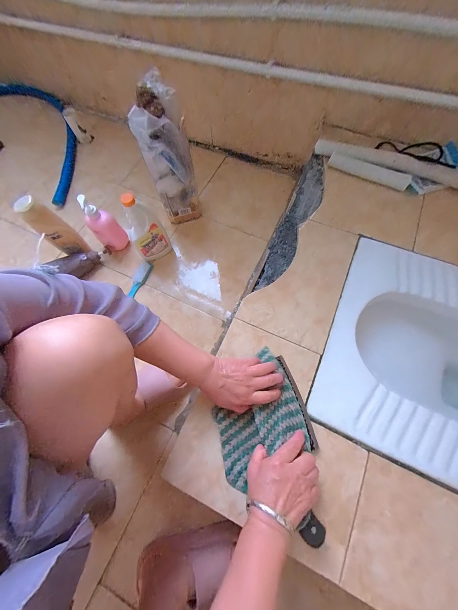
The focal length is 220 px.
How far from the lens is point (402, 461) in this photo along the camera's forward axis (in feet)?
1.170

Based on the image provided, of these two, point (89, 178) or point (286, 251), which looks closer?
point (286, 251)

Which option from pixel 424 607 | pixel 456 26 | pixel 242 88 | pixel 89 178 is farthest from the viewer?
pixel 89 178

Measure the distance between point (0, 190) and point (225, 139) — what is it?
3.024 feet

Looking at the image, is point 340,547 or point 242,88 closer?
point 340,547

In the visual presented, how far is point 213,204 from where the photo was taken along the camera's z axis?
725 millimetres

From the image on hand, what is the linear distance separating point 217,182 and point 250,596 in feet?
2.961

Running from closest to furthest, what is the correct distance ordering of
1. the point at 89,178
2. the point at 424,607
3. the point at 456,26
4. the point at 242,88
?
1. the point at 424,607
2. the point at 456,26
3. the point at 242,88
4. the point at 89,178

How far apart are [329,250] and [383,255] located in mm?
118

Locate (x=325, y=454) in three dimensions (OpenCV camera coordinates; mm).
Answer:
(158, 246, 362)

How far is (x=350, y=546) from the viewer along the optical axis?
0.325m

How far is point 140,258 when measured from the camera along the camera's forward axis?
2.254 feet

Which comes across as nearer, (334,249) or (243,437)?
(243,437)

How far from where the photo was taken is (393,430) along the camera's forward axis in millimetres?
372

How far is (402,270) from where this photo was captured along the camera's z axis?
47.7 cm

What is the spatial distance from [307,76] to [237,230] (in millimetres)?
414

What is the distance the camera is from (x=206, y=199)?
28.36 inches

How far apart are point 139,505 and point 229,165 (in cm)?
102.9

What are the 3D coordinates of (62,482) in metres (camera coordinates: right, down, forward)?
(-0.163, 0.174, 0.216)

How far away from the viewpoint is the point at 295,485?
290 millimetres

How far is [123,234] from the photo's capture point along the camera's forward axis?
2.173 feet

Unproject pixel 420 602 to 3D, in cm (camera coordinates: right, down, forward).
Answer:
(26.1, 40.6, 30.2)

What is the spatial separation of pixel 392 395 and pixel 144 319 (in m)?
0.442
